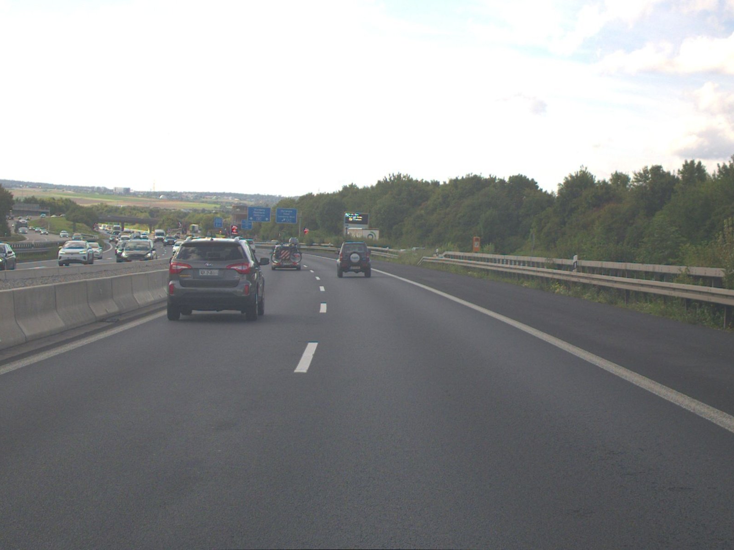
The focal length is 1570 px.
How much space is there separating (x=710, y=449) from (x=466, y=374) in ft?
22.9

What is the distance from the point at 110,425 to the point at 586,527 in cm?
585

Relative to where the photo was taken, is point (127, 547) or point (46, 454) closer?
point (127, 547)

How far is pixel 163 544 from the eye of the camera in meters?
8.02

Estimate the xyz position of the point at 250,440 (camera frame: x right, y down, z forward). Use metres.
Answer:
(-0.92, 1.30, 12.36)

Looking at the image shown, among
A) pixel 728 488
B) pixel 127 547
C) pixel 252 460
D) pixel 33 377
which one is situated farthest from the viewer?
pixel 33 377

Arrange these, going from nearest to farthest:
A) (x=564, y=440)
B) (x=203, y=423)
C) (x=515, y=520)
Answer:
(x=515, y=520) < (x=564, y=440) < (x=203, y=423)

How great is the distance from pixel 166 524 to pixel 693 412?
7.20 meters

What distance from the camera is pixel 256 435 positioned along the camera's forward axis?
1276 centimetres

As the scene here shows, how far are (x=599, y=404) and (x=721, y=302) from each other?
20.2 meters

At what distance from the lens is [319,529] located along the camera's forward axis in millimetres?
8506

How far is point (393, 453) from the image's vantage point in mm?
11497

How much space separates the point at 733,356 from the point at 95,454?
1291cm

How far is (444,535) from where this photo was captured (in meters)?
8.43

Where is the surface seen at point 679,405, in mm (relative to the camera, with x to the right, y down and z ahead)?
(3012, 1252, 15224)

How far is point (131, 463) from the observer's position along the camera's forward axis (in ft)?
36.3

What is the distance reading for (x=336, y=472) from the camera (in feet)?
35.0

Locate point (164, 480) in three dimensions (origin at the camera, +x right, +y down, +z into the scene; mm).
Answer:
(-1315, 1330, 10213)

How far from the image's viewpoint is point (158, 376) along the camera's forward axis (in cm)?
1821

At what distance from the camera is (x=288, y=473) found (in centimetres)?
1057

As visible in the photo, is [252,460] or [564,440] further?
[564,440]

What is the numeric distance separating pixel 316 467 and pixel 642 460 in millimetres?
2389

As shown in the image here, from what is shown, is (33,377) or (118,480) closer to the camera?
(118,480)
